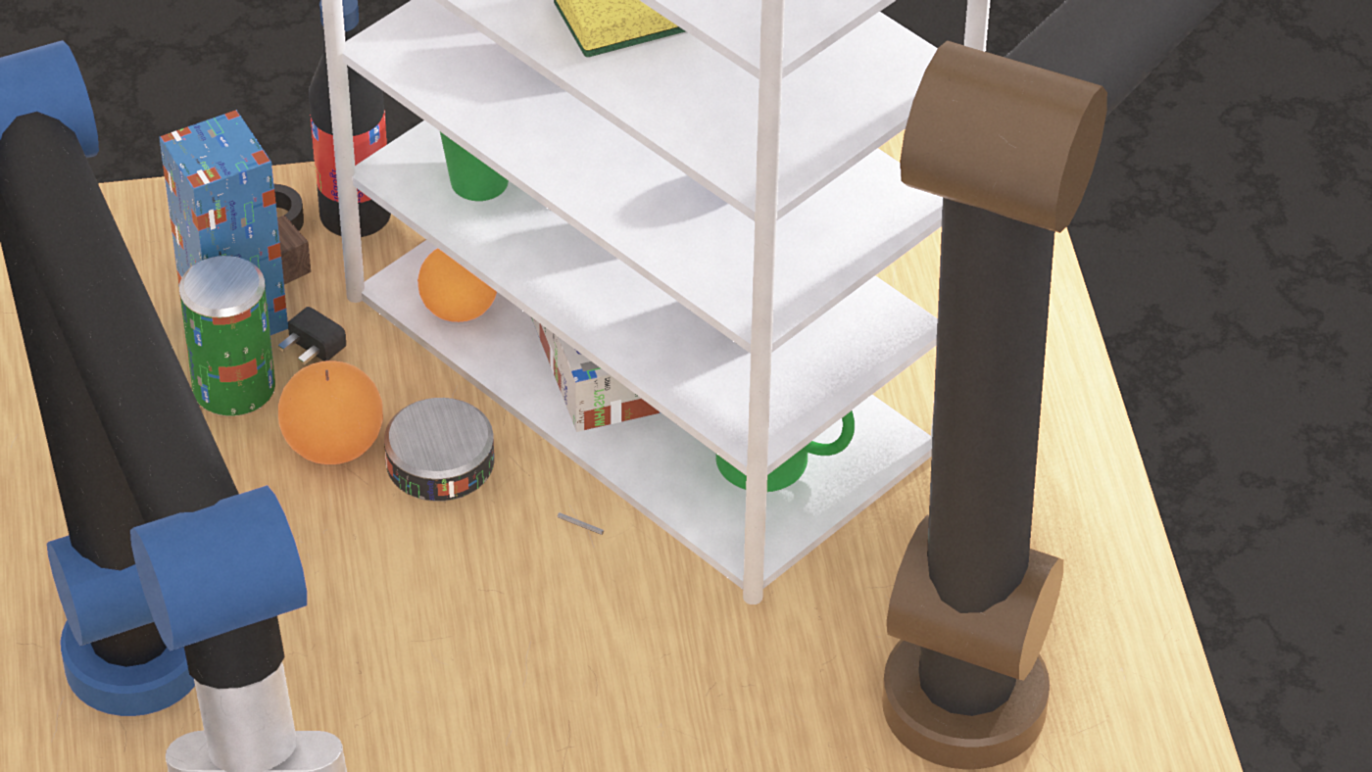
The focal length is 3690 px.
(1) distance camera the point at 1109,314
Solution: 4.26 meters
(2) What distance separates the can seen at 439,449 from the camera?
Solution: 2.85 meters
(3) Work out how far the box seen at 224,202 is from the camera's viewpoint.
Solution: 2.86 meters
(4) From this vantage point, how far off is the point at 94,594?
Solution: 2.63 meters
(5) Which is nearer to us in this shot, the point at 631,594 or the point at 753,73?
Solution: the point at 753,73
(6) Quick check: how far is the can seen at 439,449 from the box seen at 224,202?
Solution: 0.25 meters
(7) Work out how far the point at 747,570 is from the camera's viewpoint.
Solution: 2.77 meters
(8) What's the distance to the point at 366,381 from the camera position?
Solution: 2.86 meters
